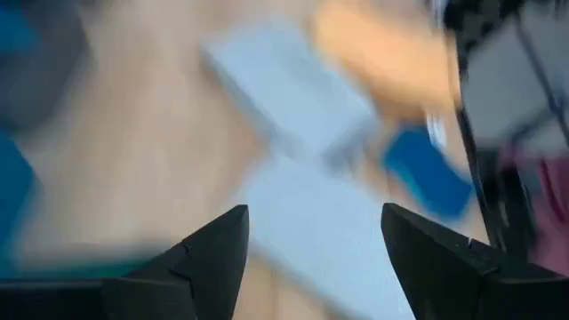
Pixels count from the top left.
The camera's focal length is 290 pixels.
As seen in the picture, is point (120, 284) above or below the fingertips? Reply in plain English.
In the picture, point (120, 284) is below the fingertips.
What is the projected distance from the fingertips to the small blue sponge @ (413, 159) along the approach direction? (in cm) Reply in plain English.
The remaining forward travel before the fingers are even with the small blue sponge @ (413, 159) is 21.2cm.
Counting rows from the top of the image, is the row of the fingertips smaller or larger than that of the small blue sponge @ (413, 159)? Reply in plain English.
The row number is larger for the fingertips.
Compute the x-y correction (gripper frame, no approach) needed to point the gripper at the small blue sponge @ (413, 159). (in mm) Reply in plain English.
The alignment correction needed for the small blue sponge @ (413, 159) in the tool frame is 133mm to the right and 52mm down.
